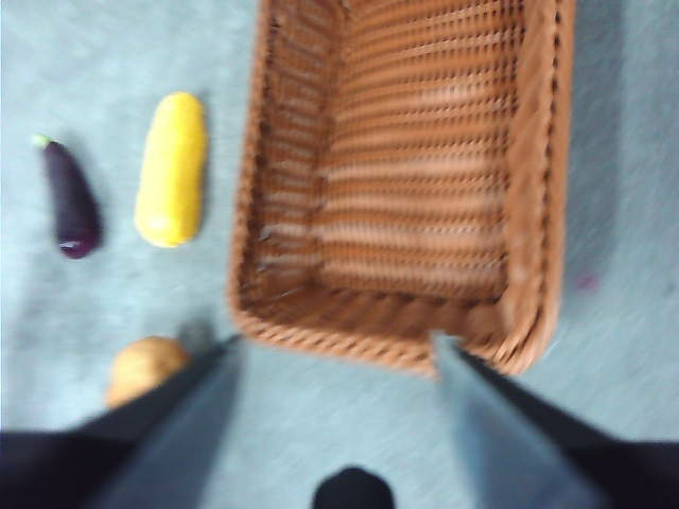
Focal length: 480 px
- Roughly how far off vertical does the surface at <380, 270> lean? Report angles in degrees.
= 89
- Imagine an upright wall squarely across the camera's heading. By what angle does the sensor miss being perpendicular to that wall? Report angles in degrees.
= 31
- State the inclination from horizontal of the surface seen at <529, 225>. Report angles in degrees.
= 64
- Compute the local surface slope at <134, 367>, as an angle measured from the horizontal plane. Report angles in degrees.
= 18
